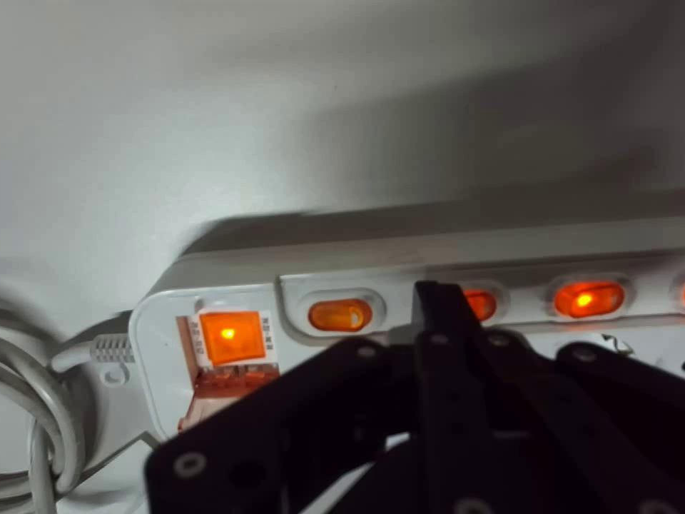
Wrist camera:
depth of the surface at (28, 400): 22.2 centimeters
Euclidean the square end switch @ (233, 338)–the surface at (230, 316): 0.9 centimeters
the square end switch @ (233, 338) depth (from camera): 18.5 centimeters
